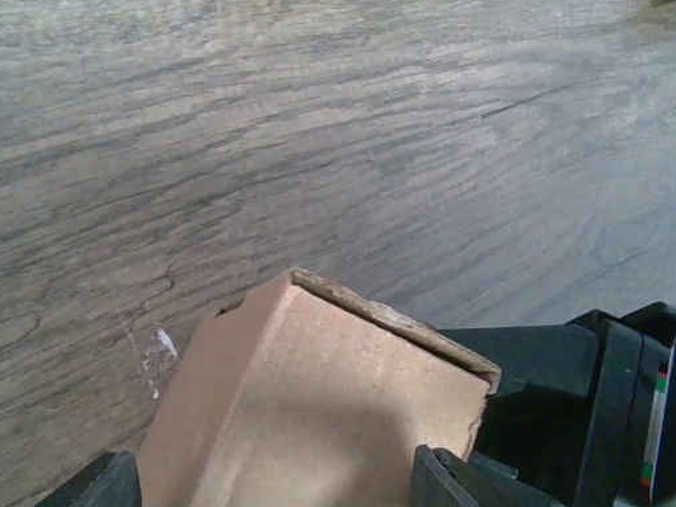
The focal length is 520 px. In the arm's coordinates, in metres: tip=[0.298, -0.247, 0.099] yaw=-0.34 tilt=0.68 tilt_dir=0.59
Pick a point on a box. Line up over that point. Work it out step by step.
Box: at (300, 403)
Going straight down, the gripper lands at: (274, 480)
Offset right in the picture ≈ 0.006 m
Offset up in the picture ≈ 0.014 m
Picture right, in the arm's axes = (cos(yaw), sin(yaw)) = (cos(-0.34), sin(-0.34)) = (0.943, -0.333)
Picture up, in the arm's axes = (-sin(yaw), cos(yaw)) = (0.333, 0.943)
Move = offset right · picture right + offset up · picture up = 0.006 · (0.943, -0.333) + 0.014 · (0.333, 0.943) = (0.010, 0.011) m
Goal = tip + move = (0.298, -0.247) + (0.010, 0.011) = (0.308, -0.236) m
Length of the move = √(0.010² + 0.011²) = 0.015 m
Already lined up (within 0.02 m)? 0.015 < 0.02, so yes
